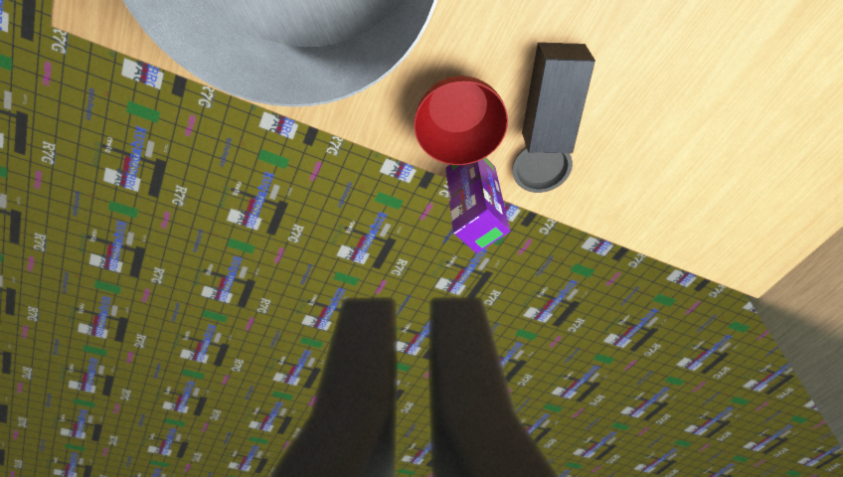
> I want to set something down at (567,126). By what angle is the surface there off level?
0°
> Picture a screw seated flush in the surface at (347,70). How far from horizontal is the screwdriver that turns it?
3°
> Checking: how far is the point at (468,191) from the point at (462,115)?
0.077 m
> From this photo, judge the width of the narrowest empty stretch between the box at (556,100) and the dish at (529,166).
0.005 m
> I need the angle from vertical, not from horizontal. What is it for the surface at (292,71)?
4°
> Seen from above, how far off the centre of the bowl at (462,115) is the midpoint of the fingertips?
0.200 m
